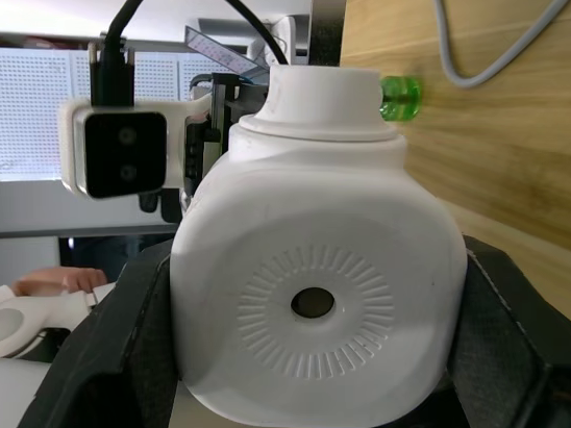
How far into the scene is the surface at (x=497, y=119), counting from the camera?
About 323 millimeters.

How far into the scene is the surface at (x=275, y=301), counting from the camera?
About 80 millimeters.

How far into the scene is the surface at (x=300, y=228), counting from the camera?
About 73 millimeters.

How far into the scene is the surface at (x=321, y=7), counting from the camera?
About 83 millimeters.

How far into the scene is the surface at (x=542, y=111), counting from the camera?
About 283 millimeters.

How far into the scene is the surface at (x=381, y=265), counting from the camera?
About 77 millimeters.

